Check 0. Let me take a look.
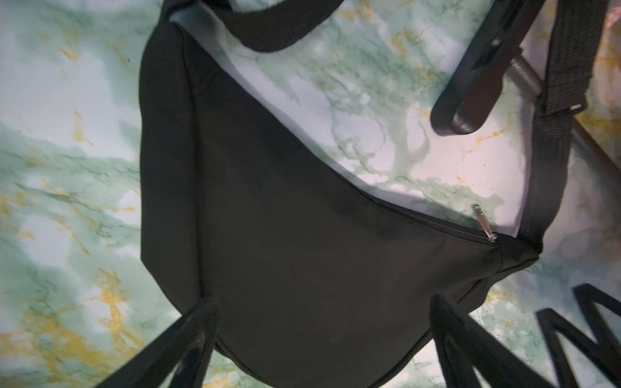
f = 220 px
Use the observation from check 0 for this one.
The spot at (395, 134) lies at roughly 6.8 inches from the camera.
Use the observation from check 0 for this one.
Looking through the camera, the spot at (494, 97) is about 6.2 inches away.
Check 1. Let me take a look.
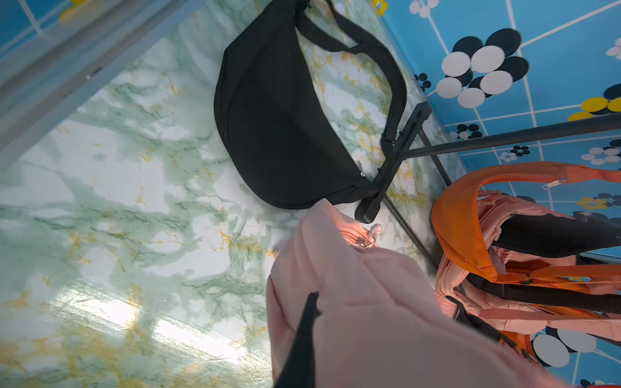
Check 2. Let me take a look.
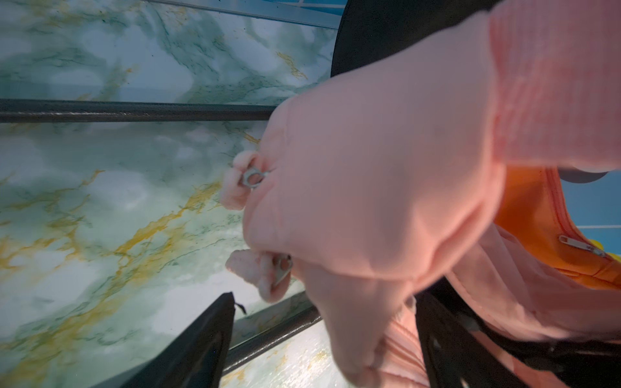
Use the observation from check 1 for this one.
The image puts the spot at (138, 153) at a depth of 9.2 inches.
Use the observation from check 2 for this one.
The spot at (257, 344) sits 7.0 inches from the camera.
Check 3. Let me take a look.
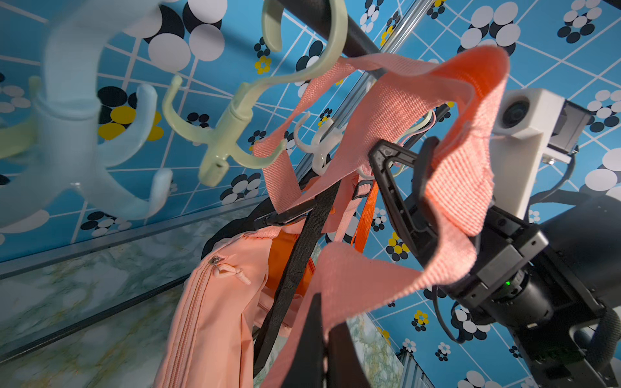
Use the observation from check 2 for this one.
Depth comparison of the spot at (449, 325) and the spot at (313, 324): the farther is the spot at (313, 324).
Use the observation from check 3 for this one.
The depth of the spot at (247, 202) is 31.0 inches.
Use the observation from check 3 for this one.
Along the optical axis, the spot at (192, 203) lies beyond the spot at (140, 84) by 11.6 inches.
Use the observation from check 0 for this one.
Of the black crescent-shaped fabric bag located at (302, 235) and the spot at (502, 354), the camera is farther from the black crescent-shaped fabric bag located at (302, 235).
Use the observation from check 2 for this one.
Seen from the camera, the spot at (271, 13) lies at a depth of 9.7 inches.
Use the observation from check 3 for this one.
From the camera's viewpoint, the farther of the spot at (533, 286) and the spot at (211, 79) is the spot at (211, 79).
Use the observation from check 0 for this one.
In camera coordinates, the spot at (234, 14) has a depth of 5.0 inches.
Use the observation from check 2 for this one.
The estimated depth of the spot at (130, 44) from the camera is 6.7 inches.
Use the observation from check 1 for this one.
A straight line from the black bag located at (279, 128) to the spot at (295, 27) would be 6.0 inches long.
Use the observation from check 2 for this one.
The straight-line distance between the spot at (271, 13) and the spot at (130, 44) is 5.7 inches.
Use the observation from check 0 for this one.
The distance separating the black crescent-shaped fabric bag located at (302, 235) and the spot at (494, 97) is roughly 6.7 inches.
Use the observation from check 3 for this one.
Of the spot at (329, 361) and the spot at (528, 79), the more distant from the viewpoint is the spot at (528, 79).
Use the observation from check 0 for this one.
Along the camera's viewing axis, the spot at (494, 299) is 9.0 inches out.
